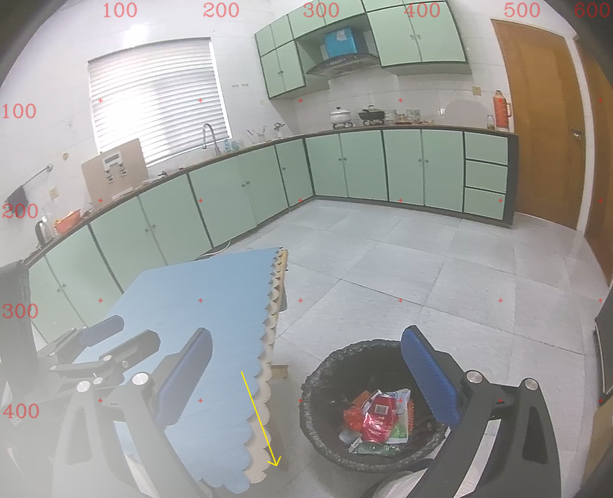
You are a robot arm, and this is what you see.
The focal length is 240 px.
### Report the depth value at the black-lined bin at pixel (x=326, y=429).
1.4 ft

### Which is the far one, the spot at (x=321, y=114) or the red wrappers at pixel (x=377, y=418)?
The spot at (x=321, y=114)

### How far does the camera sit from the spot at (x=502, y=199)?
4.4 ft

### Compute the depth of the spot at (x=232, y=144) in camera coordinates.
7.4 ft

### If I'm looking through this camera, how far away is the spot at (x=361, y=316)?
3.4 ft

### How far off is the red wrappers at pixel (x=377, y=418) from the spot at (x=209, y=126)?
8.2 ft

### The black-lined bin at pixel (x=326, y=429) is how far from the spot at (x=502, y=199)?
6.4 ft

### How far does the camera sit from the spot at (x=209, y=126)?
6.2 ft

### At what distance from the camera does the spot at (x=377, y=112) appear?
6.1 ft

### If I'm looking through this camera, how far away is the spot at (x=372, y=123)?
6.6 ft

